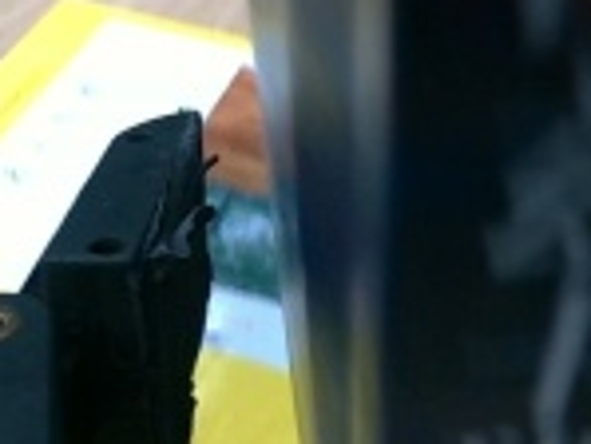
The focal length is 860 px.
pixel (17, 263) camera depth = 199 millimetres.
how much farther pixel (128, 21) is than pixel (124, 180) = 161 millimetres.
greater camera distance (pixel (216, 402), pixel (101, 85)) = Pixel (101, 85).
pixel (291, 418) camera distance = 168 millimetres.
